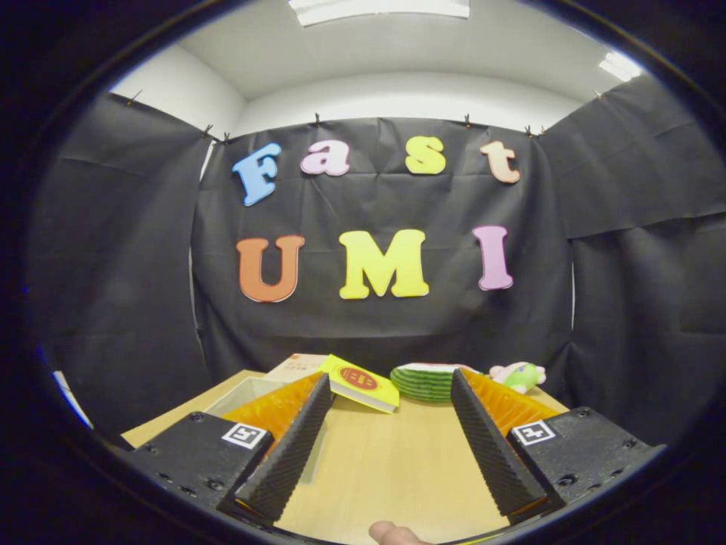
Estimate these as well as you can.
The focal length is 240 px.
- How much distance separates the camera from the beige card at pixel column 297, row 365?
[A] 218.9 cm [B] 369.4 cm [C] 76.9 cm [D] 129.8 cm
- C
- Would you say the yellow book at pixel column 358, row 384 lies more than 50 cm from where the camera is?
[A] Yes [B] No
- A
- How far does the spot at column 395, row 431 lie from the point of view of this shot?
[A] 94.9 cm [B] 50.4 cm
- B
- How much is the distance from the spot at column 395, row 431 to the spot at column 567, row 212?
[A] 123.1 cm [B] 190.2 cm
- A
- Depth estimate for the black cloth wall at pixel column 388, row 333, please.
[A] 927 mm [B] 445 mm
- A
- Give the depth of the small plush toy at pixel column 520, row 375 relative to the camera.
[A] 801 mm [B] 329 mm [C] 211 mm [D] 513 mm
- D
